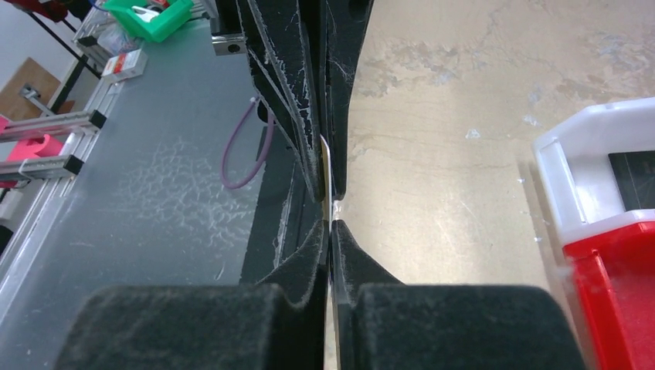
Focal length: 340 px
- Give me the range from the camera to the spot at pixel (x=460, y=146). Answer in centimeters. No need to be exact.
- 43 centimeters
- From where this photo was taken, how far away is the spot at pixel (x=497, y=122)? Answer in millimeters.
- 427 millimeters
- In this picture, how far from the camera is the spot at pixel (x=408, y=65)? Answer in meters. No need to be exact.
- 0.52 meters
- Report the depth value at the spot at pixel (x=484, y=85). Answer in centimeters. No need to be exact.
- 46 centimeters
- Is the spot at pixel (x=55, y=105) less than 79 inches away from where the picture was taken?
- No
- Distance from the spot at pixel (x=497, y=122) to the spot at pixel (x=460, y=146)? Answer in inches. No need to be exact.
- 2 inches
